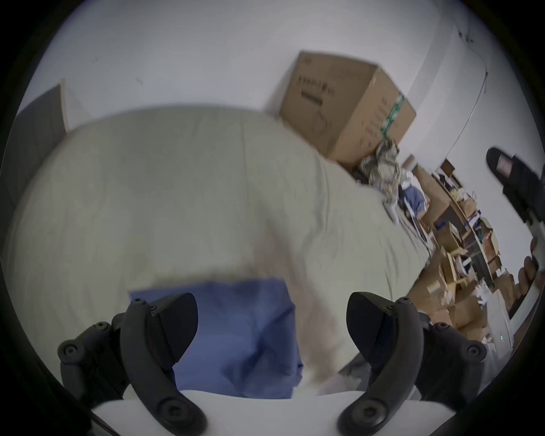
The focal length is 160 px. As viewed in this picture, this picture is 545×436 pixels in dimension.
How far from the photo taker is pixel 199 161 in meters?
0.385

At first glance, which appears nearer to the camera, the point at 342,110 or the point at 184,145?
the point at 184,145

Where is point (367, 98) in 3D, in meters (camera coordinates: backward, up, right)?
(-0.450, 0.482, 0.377)

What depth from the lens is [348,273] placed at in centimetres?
31.3

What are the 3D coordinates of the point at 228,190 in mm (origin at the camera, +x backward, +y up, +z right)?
(-353, 65, -100)

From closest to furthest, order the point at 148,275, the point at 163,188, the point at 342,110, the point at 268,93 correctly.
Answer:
the point at 148,275, the point at 163,188, the point at 342,110, the point at 268,93

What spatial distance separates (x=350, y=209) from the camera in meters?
0.473

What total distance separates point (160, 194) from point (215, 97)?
2.709 ft

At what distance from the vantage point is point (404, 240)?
486mm

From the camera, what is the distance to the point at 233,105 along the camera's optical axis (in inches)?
32.78

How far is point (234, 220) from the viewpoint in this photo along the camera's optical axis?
30.7cm

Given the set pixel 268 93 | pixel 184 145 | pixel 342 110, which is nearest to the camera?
pixel 184 145

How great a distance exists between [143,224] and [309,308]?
1.078 ft

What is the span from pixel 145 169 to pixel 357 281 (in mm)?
565

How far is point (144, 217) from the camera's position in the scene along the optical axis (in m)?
0.240

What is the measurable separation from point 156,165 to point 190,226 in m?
0.220

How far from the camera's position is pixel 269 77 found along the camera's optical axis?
0.750m

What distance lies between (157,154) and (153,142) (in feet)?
0.296

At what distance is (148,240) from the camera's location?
21.9 cm

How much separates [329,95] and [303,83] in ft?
0.819

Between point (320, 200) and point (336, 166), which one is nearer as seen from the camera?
point (320, 200)

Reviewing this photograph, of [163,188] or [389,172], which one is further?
[389,172]

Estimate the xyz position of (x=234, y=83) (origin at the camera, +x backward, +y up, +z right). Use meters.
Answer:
(-0.713, 0.802, -0.228)
